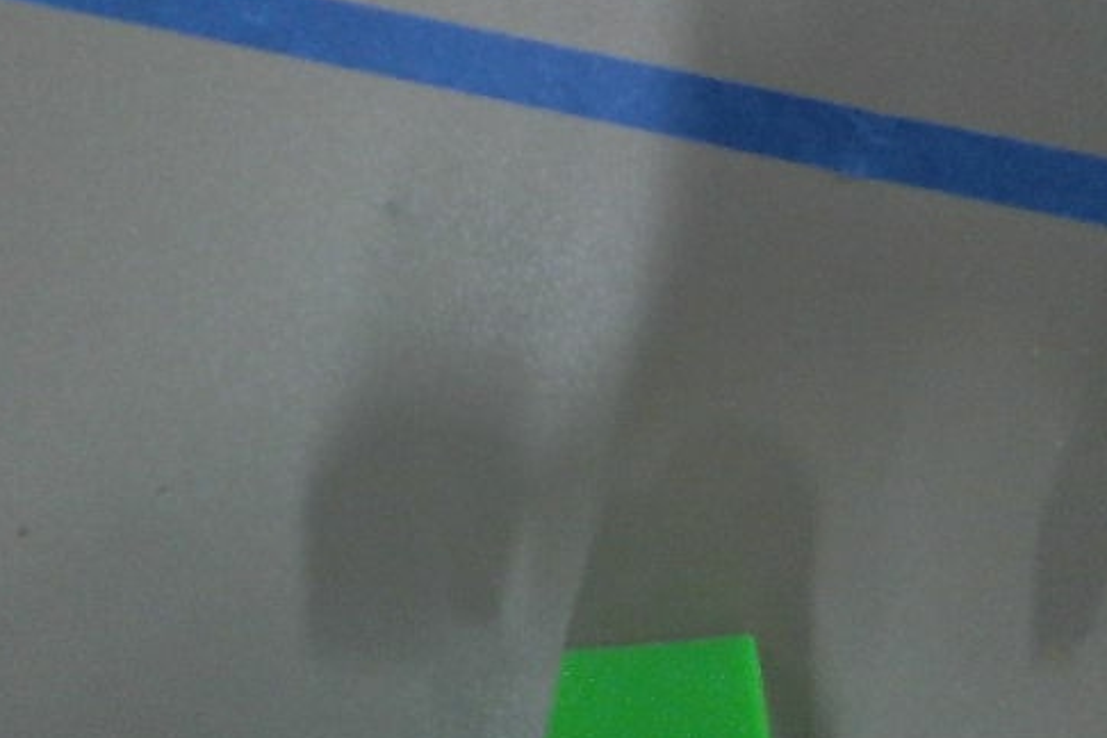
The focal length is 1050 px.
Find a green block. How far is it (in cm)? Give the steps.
Location: (682, 702)
Edges: (556, 702), (764, 702)
Span in pixels = 764 − 556 = 208 px
Actual span ≈ 2.9 cm
Distance from the camera = focal length × actual span / span in pixels = 1050 × 2.9 / 208 = 14.6 cm
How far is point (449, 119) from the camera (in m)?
0.16
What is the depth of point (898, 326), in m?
0.16
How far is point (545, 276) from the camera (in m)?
0.16
